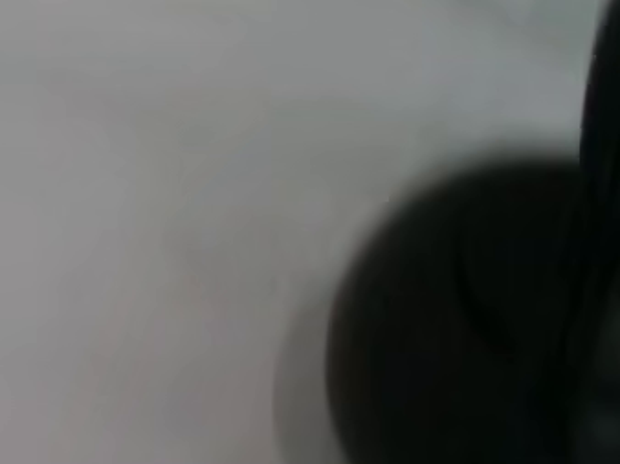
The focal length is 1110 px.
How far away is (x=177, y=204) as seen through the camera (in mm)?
372

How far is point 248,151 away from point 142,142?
3.8 centimetres

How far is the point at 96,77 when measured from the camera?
414mm

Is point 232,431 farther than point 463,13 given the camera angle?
No

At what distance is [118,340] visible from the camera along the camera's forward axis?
33.6 centimetres

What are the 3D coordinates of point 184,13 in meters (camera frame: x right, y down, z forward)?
(-0.050, -0.087, 0.440)

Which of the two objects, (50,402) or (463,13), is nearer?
(50,402)

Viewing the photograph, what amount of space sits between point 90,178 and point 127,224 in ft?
0.088

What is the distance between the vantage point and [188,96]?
0.410 metres

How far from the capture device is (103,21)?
0.435 meters

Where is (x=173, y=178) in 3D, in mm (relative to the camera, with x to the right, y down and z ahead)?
(-47, -18, 381)

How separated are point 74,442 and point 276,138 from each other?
0.134 metres

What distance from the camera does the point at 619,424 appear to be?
0.222 m

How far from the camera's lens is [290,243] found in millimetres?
360

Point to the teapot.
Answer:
(564, 365)

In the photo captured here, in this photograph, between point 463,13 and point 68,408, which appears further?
point 463,13

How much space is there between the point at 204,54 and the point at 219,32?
0.014 metres

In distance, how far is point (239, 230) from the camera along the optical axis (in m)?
0.363
